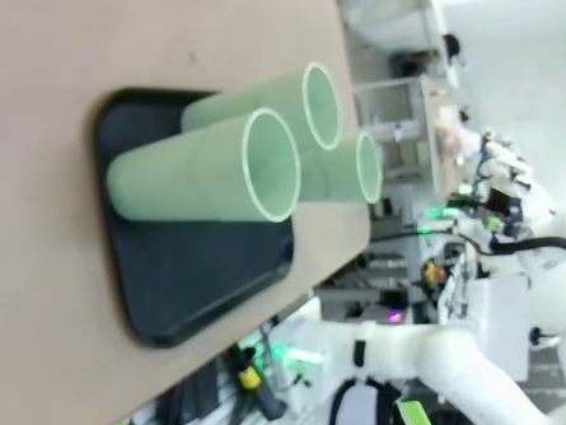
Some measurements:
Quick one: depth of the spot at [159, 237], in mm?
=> 457 mm
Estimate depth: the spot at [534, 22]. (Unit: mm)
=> 3471 mm
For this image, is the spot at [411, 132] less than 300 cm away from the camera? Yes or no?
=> Yes
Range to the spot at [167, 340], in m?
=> 0.442 m
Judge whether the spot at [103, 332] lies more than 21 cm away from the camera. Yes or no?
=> Yes
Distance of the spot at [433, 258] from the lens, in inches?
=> 87.4 in
